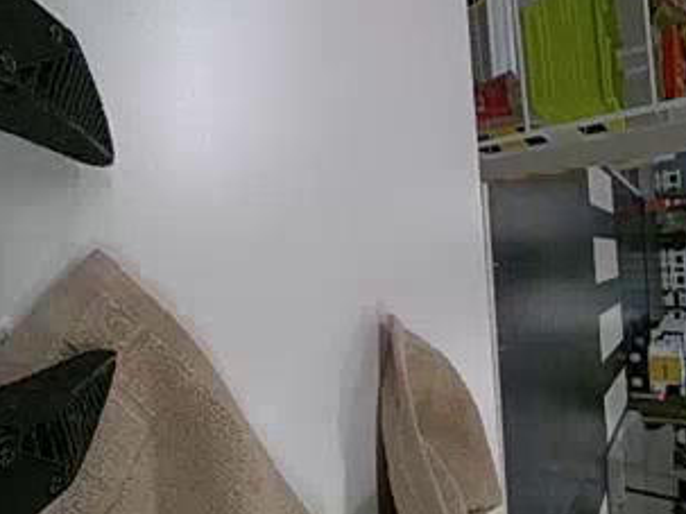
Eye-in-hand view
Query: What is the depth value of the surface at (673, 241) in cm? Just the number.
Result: 1142
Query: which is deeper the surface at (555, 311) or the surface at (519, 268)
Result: surface at (555, 311)
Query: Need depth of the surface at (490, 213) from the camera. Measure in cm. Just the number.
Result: 309
